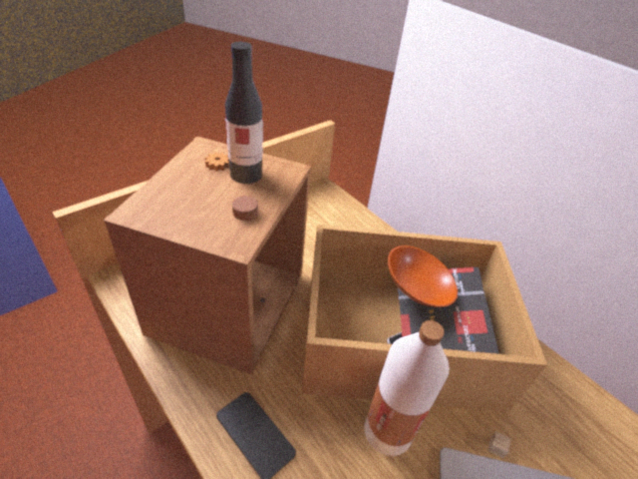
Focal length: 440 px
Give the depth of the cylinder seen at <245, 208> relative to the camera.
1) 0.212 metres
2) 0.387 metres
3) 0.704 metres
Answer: 3)
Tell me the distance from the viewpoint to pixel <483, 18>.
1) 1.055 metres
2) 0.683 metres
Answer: 1)
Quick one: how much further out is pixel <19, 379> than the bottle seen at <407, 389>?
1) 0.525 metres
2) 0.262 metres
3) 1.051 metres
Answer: 3)
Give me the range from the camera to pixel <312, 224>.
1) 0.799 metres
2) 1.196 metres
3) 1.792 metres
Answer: 2)
